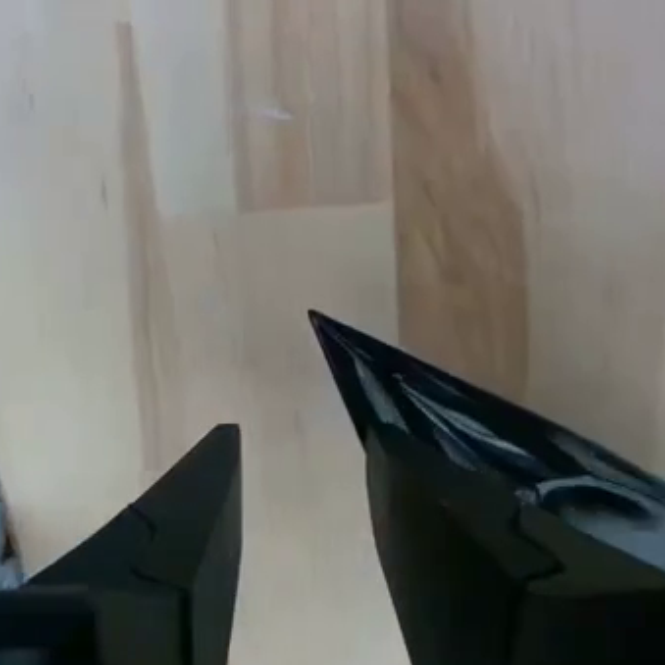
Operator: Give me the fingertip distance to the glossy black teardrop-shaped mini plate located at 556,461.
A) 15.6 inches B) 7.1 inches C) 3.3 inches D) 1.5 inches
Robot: D
